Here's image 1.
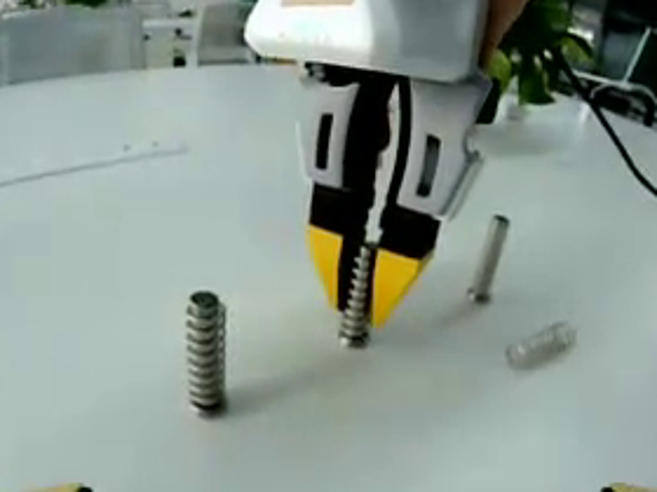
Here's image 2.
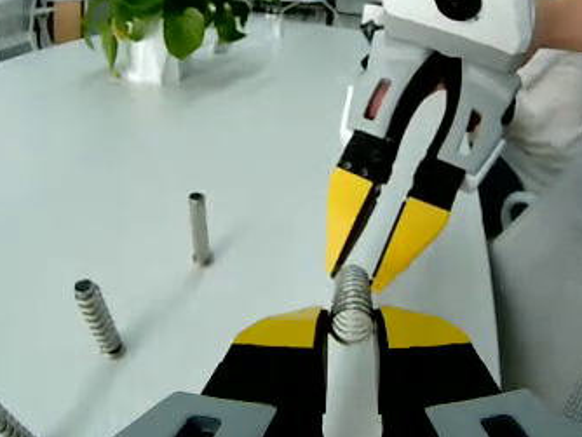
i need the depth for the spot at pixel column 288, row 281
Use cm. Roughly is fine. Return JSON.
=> {"value_cm": 27}
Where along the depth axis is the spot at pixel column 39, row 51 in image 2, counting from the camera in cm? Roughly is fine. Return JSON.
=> {"value_cm": 86}
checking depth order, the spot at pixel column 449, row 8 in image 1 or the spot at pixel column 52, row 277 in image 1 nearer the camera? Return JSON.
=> {"value": "spot at pixel column 449, row 8 in image 1"}
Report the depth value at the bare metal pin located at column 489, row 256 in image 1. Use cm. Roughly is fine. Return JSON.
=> {"value_cm": 30}
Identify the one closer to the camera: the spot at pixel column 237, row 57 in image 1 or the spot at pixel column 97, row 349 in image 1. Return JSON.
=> {"value": "spot at pixel column 97, row 349 in image 1"}
